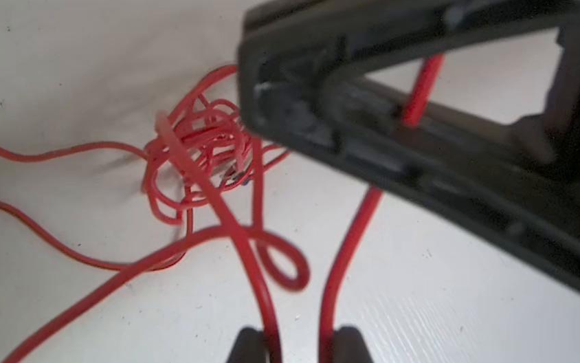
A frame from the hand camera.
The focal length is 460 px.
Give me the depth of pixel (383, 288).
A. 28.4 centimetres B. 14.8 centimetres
A
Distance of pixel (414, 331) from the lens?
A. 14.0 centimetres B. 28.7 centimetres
B
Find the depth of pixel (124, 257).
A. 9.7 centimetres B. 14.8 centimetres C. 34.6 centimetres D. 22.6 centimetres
D
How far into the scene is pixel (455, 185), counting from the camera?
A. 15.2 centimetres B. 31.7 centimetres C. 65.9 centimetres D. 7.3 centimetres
D
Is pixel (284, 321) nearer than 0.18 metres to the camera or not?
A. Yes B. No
B
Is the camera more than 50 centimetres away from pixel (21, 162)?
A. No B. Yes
A
